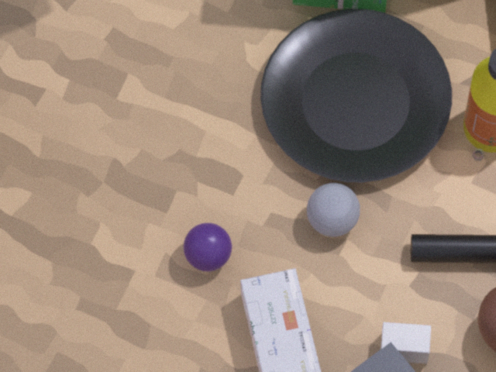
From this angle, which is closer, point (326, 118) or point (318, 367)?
point (318, 367)

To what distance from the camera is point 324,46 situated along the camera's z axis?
1901mm

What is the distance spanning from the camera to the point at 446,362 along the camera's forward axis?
5.880 feet

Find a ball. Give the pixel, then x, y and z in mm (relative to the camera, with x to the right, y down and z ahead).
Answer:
(333, 209), at (74, 21, 1799)

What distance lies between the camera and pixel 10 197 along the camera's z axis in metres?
1.858

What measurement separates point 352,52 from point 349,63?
12 mm

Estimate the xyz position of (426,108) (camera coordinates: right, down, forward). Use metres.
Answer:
(0.162, -0.071, 1.873)

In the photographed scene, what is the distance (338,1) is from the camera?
1912 millimetres

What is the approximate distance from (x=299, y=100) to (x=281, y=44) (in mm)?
54

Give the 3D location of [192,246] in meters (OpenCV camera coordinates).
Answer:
(-0.048, 0.052, 1.797)

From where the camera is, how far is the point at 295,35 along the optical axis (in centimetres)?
189.6

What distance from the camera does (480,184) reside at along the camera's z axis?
1856 millimetres

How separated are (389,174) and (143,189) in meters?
0.221

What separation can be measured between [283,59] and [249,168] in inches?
4.23

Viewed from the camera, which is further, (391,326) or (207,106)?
(207,106)

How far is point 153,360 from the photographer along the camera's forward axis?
70.76 inches

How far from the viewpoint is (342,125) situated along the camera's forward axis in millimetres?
1876
